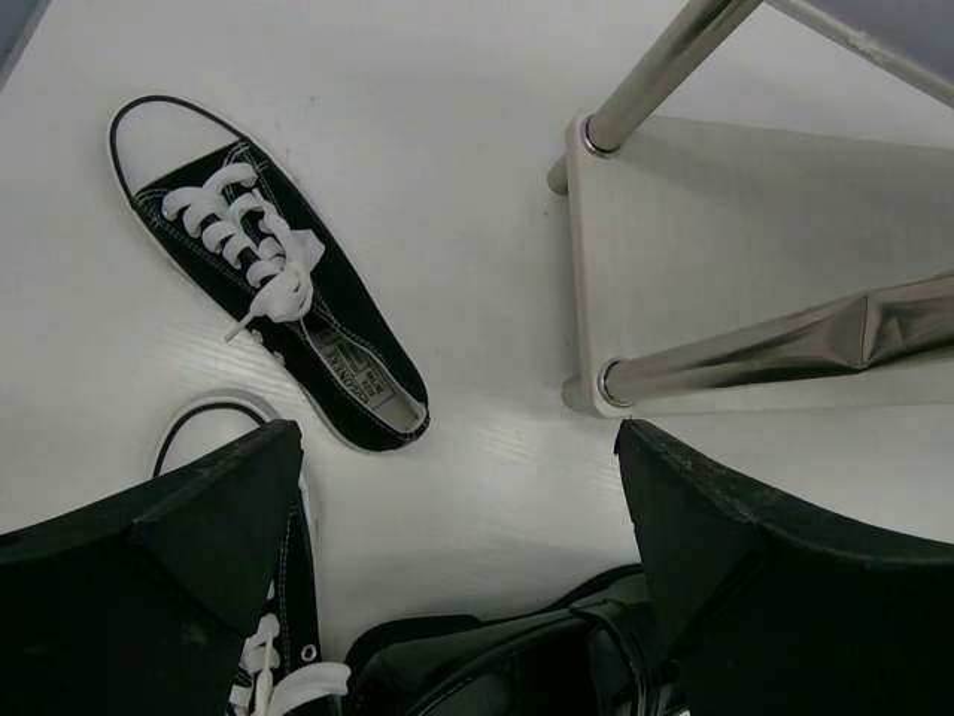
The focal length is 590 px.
Would lifting the sneaker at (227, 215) straight up in the picture leave it on the right side of the image? no
If someone looks at a mirrored copy of this photo, which side, right or left, should they search for the sneaker? right
